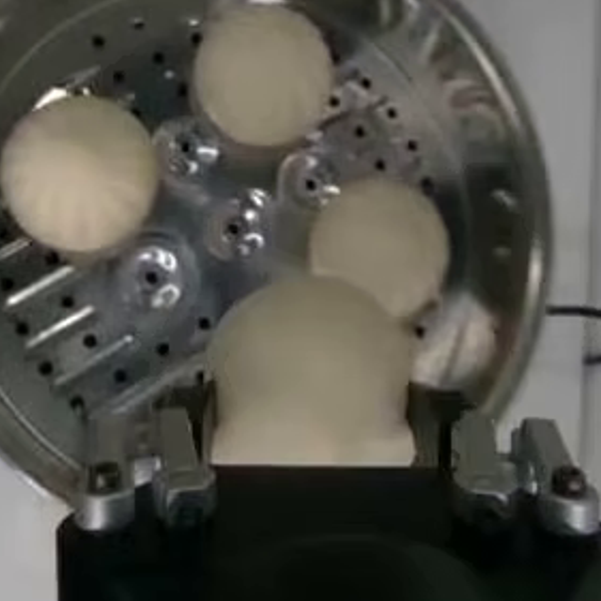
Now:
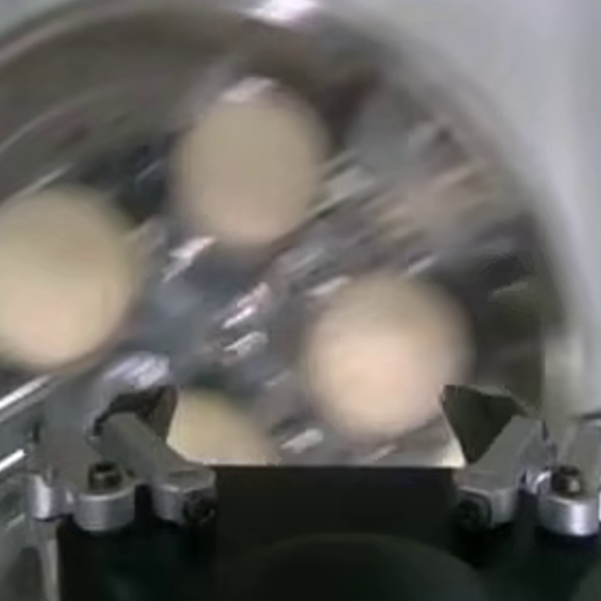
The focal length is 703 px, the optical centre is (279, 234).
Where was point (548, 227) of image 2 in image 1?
[536, 141]
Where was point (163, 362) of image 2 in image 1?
[184, 252]
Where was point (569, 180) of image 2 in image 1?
[570, 85]
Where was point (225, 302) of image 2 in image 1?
[243, 196]
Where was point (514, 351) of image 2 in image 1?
[496, 252]
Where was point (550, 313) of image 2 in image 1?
[531, 219]
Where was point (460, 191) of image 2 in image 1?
[459, 104]
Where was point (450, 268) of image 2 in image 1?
[445, 174]
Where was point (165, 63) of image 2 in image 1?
out of view
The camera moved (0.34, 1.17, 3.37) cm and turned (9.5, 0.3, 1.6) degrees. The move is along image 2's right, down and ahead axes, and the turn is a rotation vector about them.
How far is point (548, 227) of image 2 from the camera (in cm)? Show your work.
Match in image 1: (536, 141)
Lens distortion: small
Corrected for the turn = (536, 141) rotated by (-9.5, -0.3, -1.6) degrees = (529, 251)
Shift in y = 251 − 227 = 24 px
Pixels from centre = 251 − 234 = 17 px
Depth = (focal length × move down − pixels from centre × move ahead) ÷ shift = (703 × 1.17 − 17 × 3.37) ÷ 24 = (822.51 − 57.29) ÷ 24 = 765.22 ÷ 24 = 31.9 cm
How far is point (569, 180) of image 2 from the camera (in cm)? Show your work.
Match in image 1: (570, 85)
Lens distortion: small
Corrected for the turn = (570, 85) rotated by (-9.5, -0.3, -1.6) degrees = (557, 196)
Shift in y = 196 − 180 = 16 px
Pixels from centre = 196 − 234 = -38 px
Depth = (focal length × move down − pixels from centre × move ahead) ÷ shift = (703 × 1.17 − (-38) × 3.37) ÷ 16 = (822.51 − (-128.06)) ÷ 16 = 950.57 ÷ 16 = 59.4 cm
